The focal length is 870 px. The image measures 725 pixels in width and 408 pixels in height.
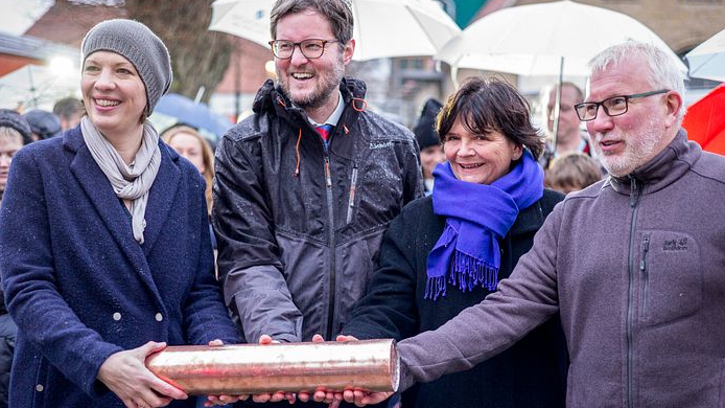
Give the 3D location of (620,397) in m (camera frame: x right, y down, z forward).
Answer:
(0.89, 0.66, 2.99)

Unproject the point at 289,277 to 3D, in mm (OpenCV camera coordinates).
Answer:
(-319, 324, 3823)

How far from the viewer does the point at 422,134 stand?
7.24 metres

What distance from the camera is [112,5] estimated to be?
15.9 m

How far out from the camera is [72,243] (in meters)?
3.22

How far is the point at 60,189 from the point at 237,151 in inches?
35.0

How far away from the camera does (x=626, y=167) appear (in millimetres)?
3107

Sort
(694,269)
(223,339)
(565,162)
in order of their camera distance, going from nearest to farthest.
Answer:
1. (694,269)
2. (223,339)
3. (565,162)

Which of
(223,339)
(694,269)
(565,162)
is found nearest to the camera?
(694,269)

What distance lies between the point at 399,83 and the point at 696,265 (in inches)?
1594

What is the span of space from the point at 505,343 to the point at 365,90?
144 centimetres

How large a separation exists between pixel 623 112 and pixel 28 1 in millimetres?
11076

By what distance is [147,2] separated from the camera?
56.1 feet

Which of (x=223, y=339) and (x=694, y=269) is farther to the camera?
(x=223, y=339)

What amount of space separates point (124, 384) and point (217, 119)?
9610 millimetres

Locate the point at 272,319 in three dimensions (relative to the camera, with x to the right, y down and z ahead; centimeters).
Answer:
(-37, 47, 358)

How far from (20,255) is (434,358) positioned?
1594 mm

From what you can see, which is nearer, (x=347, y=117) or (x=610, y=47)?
(x=610, y=47)

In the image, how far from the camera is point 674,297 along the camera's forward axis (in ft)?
9.58

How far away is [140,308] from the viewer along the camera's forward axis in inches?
131

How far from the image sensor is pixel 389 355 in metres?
3.16

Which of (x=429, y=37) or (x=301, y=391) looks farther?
(x=429, y=37)

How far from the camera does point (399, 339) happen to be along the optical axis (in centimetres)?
371
